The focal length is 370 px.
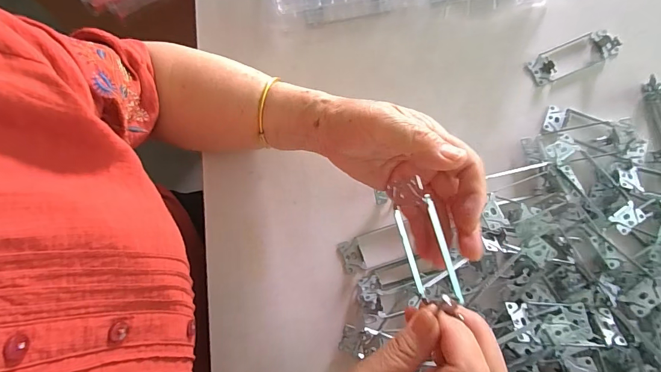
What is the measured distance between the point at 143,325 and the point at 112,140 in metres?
0.136

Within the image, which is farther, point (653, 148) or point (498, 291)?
point (653, 148)

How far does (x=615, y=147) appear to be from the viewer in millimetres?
373

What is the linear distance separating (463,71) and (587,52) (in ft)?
0.478

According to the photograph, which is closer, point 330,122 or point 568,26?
point 330,122

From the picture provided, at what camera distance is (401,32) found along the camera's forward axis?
1.410 ft

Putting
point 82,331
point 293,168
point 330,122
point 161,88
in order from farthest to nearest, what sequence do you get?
point 293,168, point 161,88, point 330,122, point 82,331

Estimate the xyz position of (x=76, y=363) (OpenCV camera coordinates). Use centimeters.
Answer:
(-15.3, 10.7, 22.1)

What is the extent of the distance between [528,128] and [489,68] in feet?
0.269

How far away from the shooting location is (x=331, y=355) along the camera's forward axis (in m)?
0.353

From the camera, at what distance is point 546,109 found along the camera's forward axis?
0.409 m

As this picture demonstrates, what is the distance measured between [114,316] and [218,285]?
13.4 cm

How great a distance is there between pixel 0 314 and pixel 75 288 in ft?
0.125

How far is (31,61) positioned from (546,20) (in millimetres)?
501

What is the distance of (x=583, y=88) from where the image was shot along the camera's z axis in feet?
1.357

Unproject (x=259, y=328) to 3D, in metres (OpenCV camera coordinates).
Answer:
(-0.071, 0.142, 0.365)

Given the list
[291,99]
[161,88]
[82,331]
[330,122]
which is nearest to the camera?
[82,331]

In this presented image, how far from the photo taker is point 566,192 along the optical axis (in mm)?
363

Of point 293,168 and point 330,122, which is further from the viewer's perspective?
point 293,168

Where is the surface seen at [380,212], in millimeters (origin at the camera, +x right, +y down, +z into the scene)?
(53, 28, 387)

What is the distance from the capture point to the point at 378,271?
37.5 cm

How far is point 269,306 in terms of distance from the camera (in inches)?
14.57

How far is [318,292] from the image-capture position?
14.66 inches
